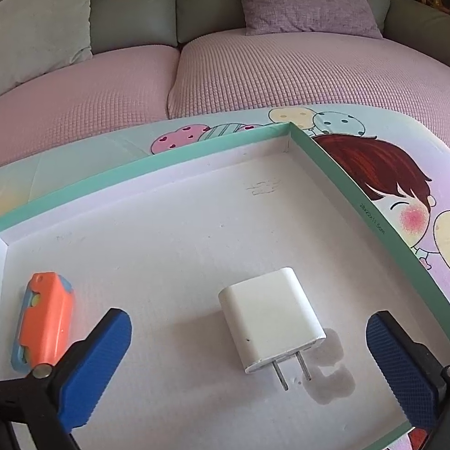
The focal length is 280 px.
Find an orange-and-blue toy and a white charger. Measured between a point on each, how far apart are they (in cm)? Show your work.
Orange-and-blue toy: pixel (43, 320), depth ~ 13.0 cm
White charger: pixel (271, 318), depth ~ 12.8 cm
Offset in the image plane ~ 13.2 cm
Depth offset = 13.0 - 12.8 = 0.2 cm
Distance = sqrt(offset in the image plane**2 + depth offset**2) = sqrt(13.2**2 + 0.2**2) = 13.2 cm
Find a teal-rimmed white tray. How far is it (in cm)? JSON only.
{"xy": [352, 198], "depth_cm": 18.6}
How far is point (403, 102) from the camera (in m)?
0.38
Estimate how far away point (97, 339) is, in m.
0.08
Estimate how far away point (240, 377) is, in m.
0.13
